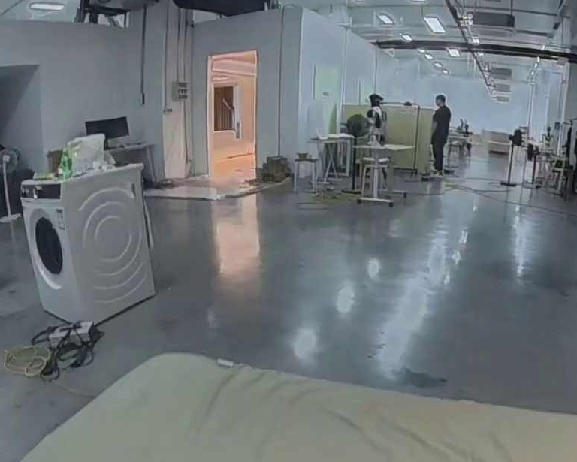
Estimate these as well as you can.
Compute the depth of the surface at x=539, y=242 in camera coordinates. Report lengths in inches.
146.5 in.
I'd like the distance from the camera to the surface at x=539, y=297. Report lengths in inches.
98.3 in.
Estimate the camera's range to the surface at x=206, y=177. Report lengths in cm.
756.1 cm.
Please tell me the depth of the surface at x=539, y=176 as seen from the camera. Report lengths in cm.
580.3 cm.
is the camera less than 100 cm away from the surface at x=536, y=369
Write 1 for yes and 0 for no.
0
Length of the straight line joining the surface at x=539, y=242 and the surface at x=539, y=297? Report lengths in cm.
149.8 cm.
